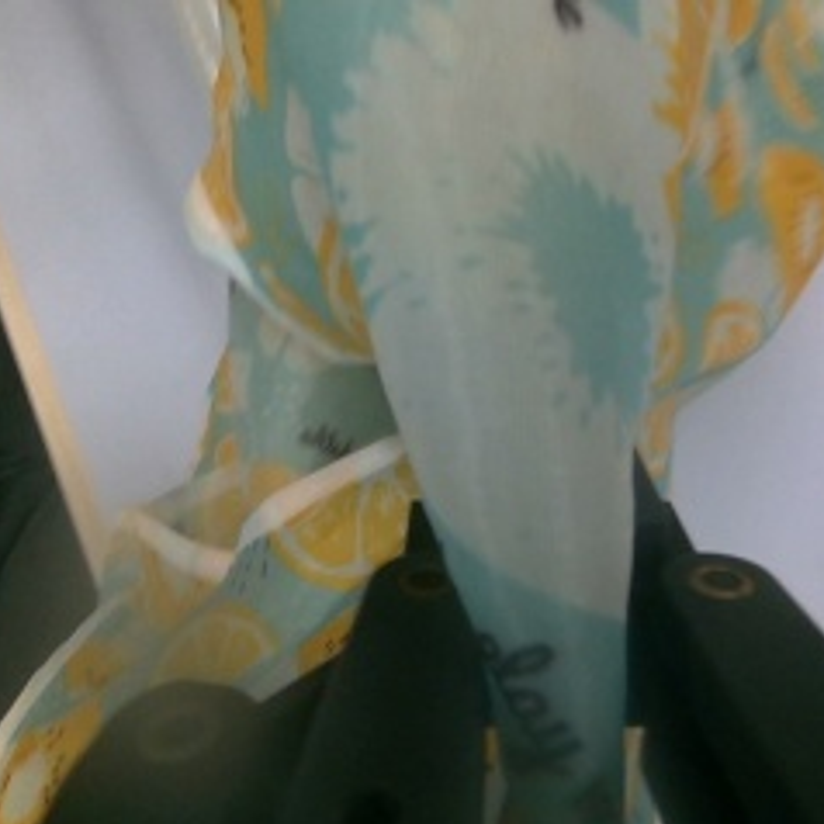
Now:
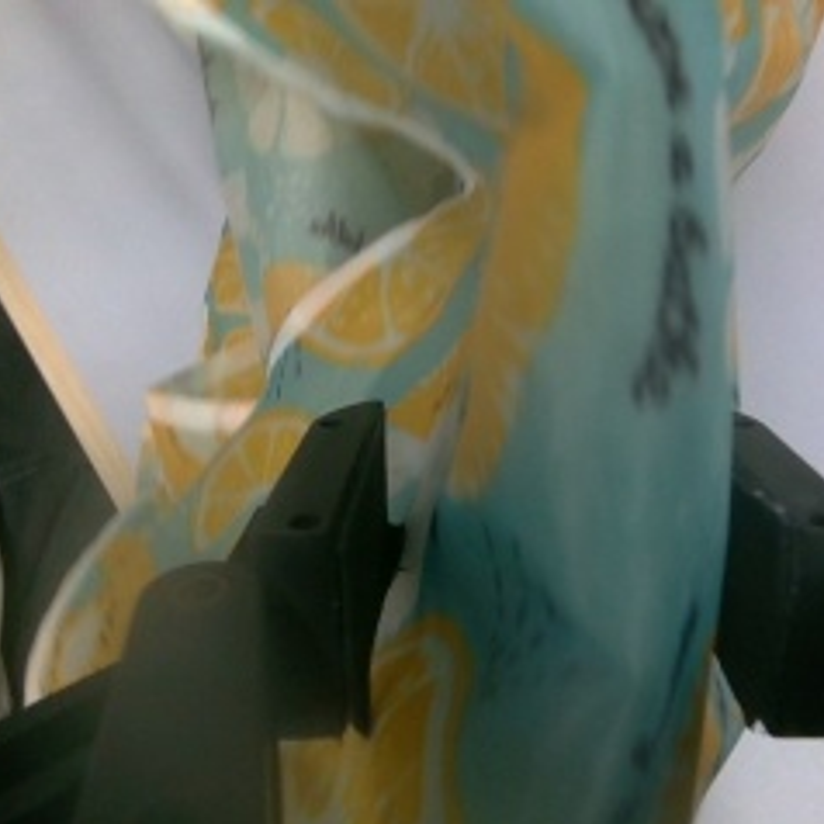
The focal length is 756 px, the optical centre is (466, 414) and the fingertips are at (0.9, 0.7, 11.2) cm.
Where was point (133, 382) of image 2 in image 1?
[123, 437]
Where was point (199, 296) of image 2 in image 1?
[202, 382]
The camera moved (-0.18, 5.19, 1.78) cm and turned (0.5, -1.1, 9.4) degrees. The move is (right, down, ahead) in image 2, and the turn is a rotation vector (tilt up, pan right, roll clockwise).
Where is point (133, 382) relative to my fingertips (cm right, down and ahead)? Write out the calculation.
Match in image 1: (123, 437)
Lens distortion: small
With the camera's turn undone = (123, 437) rotated by (-0.5, 1.1, -9.4) degrees = (149, 497)
Parallax in y = 497 - 382 = 115 px
Pixels from centre = 497 - 414 = 83 px
Depth = (focal length × move down - pixels from centre × move ahead) / parallax = (756 × 5.19 - 83 × 1.78) / 115 = (3923.64 - 147.74) / 115 = 3775.9 / 115 = 32.8 cm
Right of the camera = (x - centre x) × depth / focal length = (133 - 466) × 32.8 / 756 = -14.4 cm
Down from the camera = (y - centre y) × depth / focal length = (382 - 414) × 32.8 / 756 = -1.4 cm
From the fingertips = (right, down, depth) - fingertips = (-14.4, -1.4, 32.8) - (0.9, 0.7, 11.2) = (-15.3, -2.1, 21.6) cm
Between the fingers? no
